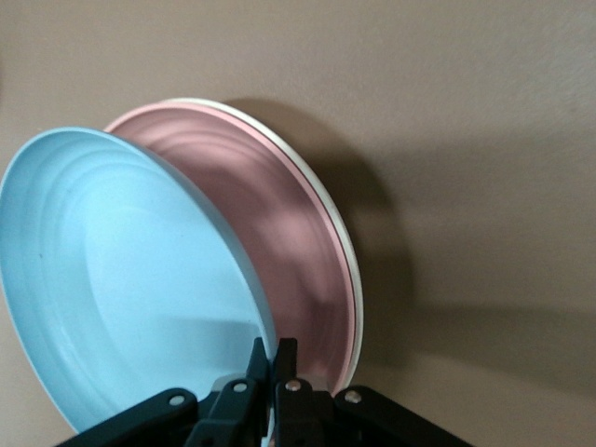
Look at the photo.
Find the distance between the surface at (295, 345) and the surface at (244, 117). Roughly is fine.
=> Approx. 11 cm
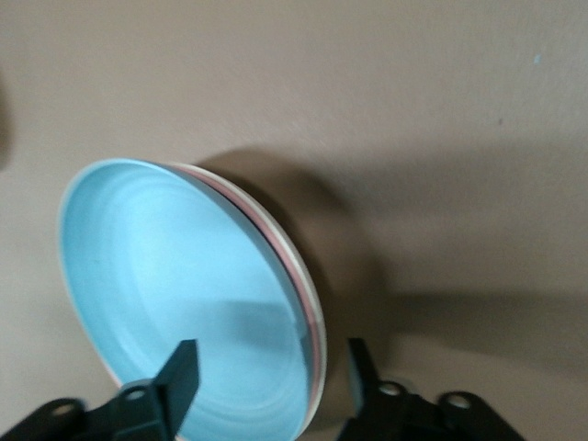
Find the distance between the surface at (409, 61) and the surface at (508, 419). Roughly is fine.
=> Approx. 17 cm
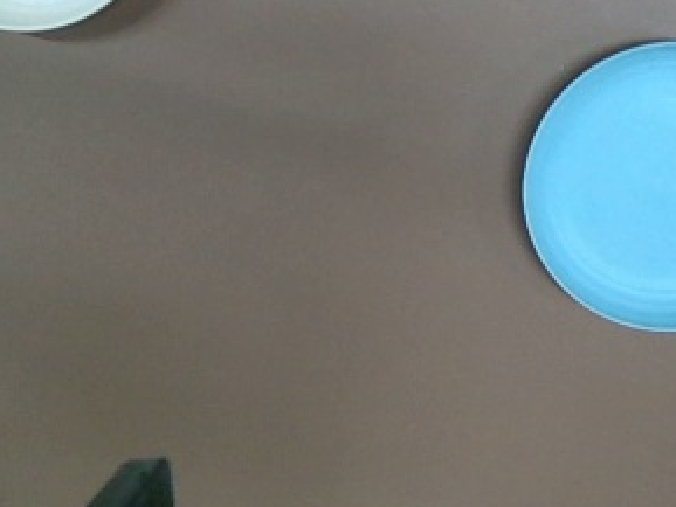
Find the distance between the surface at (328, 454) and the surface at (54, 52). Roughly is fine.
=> Approx. 35 cm
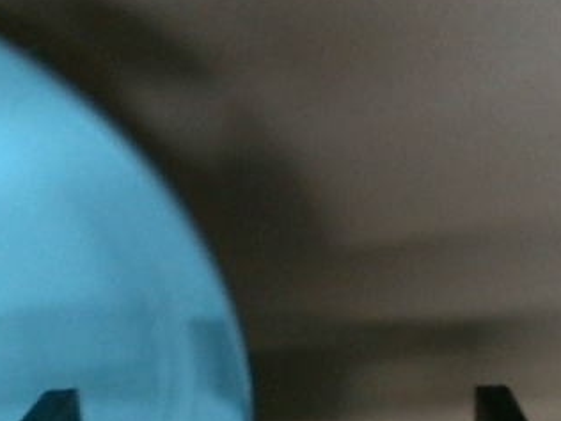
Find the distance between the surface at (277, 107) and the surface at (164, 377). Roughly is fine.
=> Approx. 8 cm
